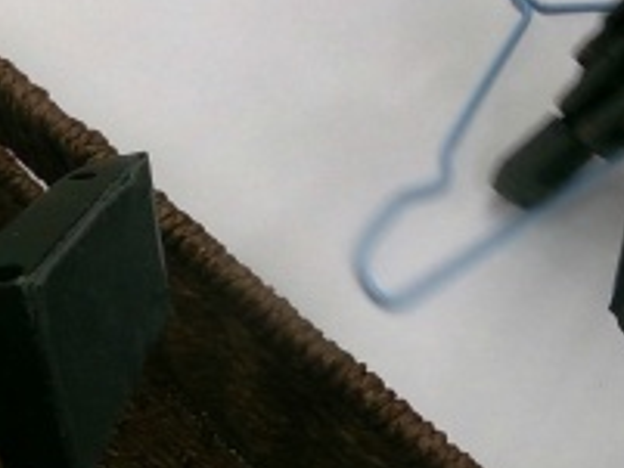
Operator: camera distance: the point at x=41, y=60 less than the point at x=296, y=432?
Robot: no
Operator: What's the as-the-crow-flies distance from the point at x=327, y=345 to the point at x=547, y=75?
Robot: Close to 28.2 centimetres.
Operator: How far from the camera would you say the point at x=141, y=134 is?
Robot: 30.2 centimetres or so.
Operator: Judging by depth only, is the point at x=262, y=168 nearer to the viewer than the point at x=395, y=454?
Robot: no
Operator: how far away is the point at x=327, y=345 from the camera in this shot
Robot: Around 12.6 centimetres.
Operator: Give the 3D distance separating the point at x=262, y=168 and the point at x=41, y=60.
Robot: Estimated: 11.6 centimetres.
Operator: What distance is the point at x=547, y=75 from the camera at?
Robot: Its depth is about 35.6 centimetres.
